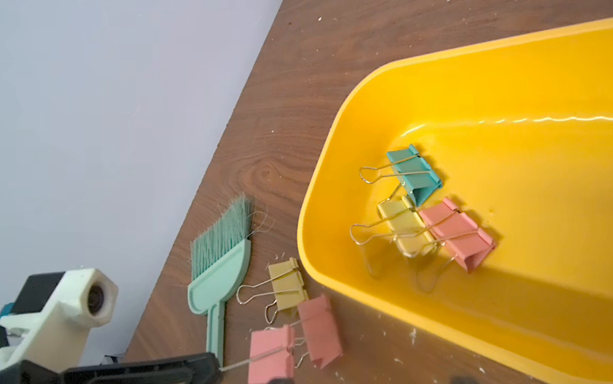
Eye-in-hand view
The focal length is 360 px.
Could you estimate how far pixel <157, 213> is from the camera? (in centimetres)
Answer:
63.4 centimeters.
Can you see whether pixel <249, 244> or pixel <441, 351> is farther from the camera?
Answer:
Pixel <249, 244>.
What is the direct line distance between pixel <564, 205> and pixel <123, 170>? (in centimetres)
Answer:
59.8 centimeters.
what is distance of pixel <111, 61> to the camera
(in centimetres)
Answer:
58.7 centimeters.
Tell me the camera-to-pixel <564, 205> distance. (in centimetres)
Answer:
20.5 centimeters.
